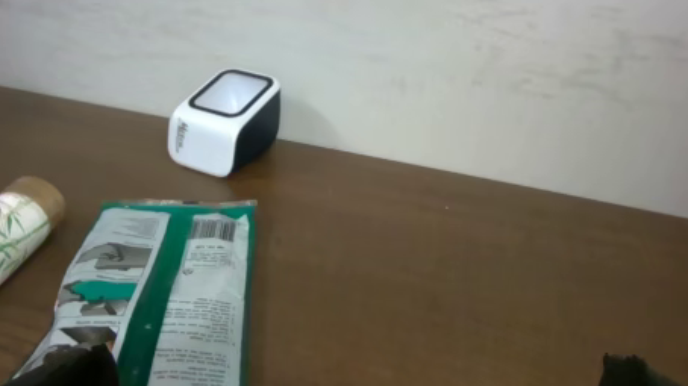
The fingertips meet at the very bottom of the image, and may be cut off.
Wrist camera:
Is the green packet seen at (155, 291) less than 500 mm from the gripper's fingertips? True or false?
True
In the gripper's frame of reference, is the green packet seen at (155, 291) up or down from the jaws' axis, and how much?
Down: 126 mm
